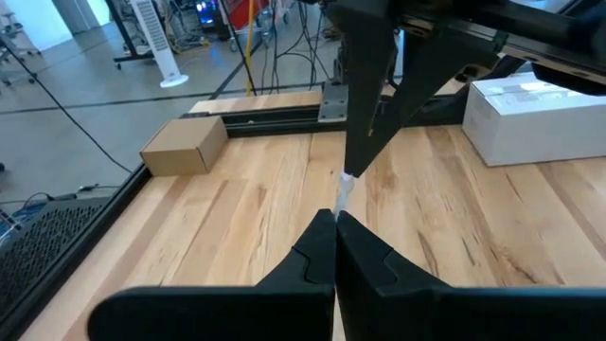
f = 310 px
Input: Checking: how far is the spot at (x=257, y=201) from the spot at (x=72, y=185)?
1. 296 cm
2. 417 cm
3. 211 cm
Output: 3
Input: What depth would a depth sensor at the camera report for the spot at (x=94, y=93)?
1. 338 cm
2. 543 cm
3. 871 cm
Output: 1
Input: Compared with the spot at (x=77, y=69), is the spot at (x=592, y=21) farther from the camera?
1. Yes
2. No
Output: 2
